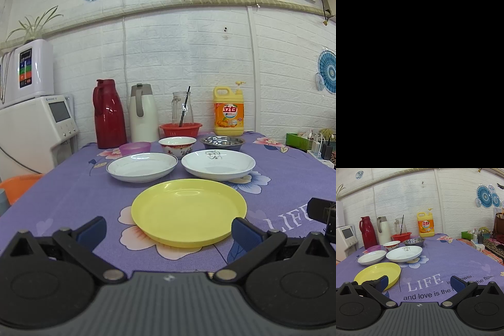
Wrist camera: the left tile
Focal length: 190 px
Report the depth value at the spot at (248, 112). Give it in centimeters.
95.3

Report the depth value at the yellow plate at (188, 211). Give it in centimeters.
31.6

Report the depth value at the spot at (112, 18). Give it in centimeters.
74.6

Report the depth value at the spot at (333, 128). Give it in centimeters.
99.6

